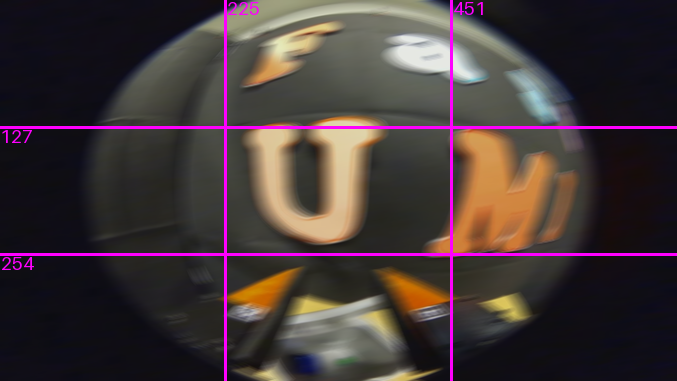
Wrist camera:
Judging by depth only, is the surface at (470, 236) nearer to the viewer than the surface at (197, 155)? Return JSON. {"result": true}
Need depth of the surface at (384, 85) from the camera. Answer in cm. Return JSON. {"result_cm": 28.2}
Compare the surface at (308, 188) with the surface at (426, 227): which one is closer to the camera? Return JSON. {"result": "surface at (426, 227)"}
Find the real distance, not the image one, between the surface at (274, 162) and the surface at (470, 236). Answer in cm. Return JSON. {"result_cm": 51.2}
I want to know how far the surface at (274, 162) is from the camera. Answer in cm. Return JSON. {"result_cm": 39.3}
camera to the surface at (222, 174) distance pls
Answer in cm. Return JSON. {"result_cm": 43.8}
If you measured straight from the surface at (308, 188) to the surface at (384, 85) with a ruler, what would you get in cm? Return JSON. {"result_cm": 31.8}
